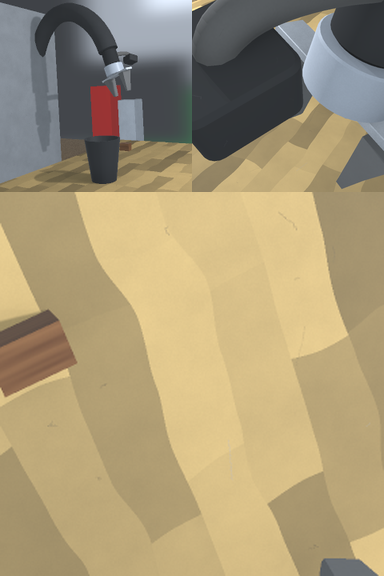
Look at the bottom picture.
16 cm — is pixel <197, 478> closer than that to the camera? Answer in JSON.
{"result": false}
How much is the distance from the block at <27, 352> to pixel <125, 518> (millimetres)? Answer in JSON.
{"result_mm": 108}
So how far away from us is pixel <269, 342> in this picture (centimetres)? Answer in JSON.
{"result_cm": 32.8}
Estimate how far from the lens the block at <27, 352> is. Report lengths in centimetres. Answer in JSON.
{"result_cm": 25.9}
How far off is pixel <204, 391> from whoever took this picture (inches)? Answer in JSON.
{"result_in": 12.7}
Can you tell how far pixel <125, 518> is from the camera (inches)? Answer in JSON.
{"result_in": 12.9}
